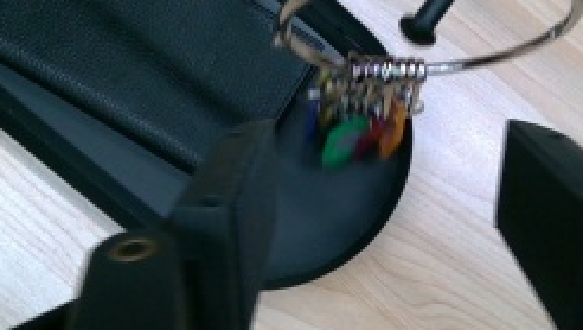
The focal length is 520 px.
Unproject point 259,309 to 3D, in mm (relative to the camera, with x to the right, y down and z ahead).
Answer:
(-16, 77, 282)

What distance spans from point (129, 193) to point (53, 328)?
0.716 feet

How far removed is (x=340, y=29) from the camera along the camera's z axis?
0.942ft

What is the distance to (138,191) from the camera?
0.285 m

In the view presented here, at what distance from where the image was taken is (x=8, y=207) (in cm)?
28.5

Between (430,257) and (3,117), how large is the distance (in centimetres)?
24.2

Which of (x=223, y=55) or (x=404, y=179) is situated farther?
(x=223, y=55)

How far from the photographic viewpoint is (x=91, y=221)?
28.4 centimetres

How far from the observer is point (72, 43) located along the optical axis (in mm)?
289

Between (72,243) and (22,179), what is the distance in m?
0.043

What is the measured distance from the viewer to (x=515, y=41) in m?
0.296

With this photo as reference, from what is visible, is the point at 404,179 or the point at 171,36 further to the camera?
the point at 171,36

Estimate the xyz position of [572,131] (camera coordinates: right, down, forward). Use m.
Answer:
(0.169, -0.020, 0.292)

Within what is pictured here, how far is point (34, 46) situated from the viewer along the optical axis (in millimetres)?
284

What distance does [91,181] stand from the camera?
28.5cm

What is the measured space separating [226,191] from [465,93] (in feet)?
0.803

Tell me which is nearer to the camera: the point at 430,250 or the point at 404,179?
the point at 404,179

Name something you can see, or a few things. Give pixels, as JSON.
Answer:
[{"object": "key ring", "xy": [437, 5]}]
